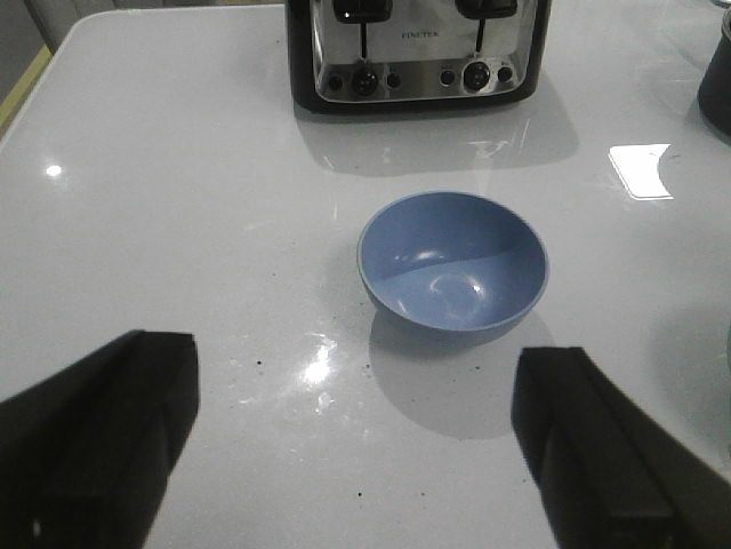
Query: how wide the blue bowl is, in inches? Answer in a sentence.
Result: The real width of the blue bowl is roughly 5.2 inches.
